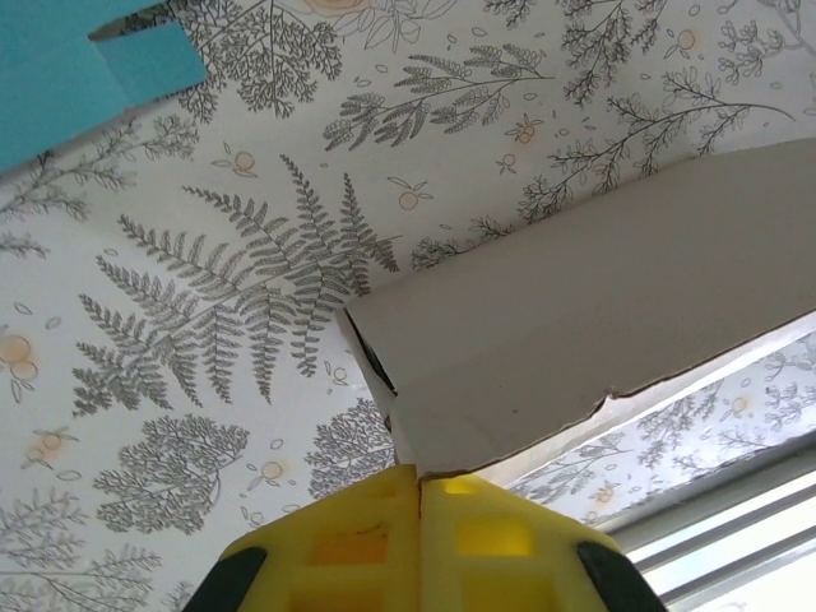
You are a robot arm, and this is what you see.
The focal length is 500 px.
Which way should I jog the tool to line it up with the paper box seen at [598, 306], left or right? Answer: right
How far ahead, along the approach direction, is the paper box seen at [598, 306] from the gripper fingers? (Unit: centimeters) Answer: 4.9
